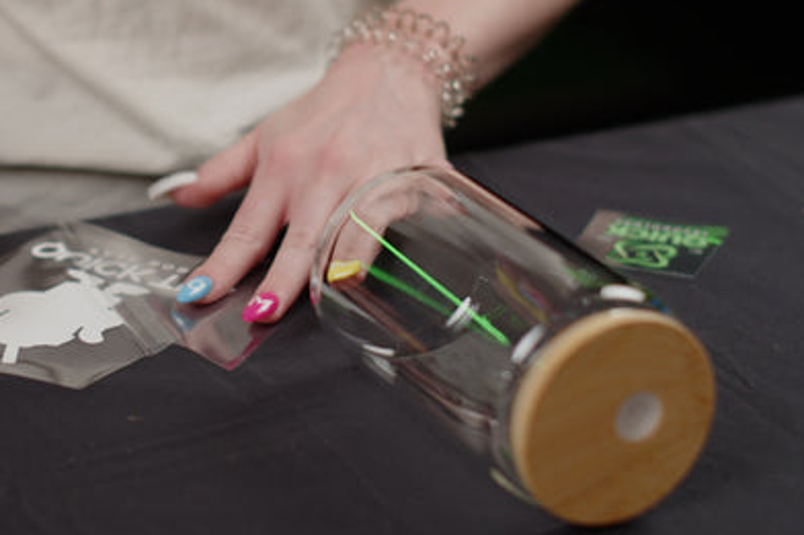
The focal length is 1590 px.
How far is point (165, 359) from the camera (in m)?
0.577
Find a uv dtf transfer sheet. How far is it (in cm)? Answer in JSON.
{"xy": [97, 310], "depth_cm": 61.2}
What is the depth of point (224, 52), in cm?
81.7
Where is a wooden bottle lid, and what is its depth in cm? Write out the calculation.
Pixel: (612, 415)
Edges: (544, 507), (677, 322)
Apparent size = sqrt((677 - 544)^2 + (507 - 322)^2) = 228 px
True size: about 6.7 cm
Distance from the camera = focal length * true size / apparent size = 1590 * 6.7 / 228 = 46.7 cm
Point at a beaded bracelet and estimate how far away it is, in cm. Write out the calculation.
Pixel: (421, 48)
Edges: (362, 17), (474, 85)
Apparent size = sqrt((474 - 362)^2 + (85 - 17)^2) = 131 px
True size: about 6.0 cm
Distance from the camera = focal length * true size / apparent size = 1590 * 6.0 / 131 = 72.8 cm
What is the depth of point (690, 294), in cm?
61.2
